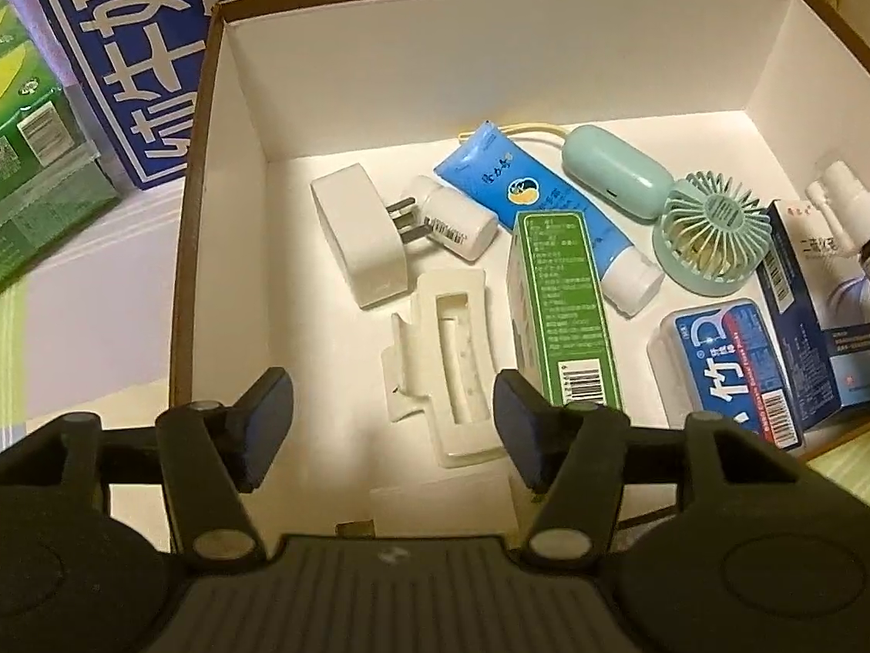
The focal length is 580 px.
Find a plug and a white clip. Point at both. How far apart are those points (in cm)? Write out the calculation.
Plug: at (358, 236), depth ≈ 25.2 cm
White clip: at (447, 367), depth ≈ 25.2 cm
Difference in the image plane ≈ 7.0 cm
Depth difference = 25.2 − 25.2 = 0.0 cm
Total distance = √(difference in the image plane² + depth difference²) = √(7.0² + 0.0²) = 7.0 cm
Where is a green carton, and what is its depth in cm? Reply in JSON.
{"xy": [562, 321], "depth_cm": 21.4}
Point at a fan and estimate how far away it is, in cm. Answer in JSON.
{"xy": [713, 232], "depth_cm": 26.1}
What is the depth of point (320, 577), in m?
0.055
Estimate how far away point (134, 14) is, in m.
0.246
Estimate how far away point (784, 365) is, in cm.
24.1
